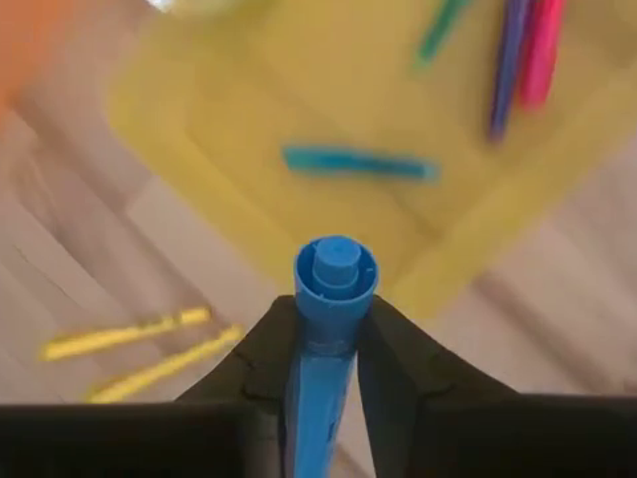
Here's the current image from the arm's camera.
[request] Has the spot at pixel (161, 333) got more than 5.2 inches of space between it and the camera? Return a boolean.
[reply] True
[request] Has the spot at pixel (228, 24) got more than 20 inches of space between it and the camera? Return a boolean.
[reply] False
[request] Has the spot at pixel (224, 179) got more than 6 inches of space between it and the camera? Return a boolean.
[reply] True
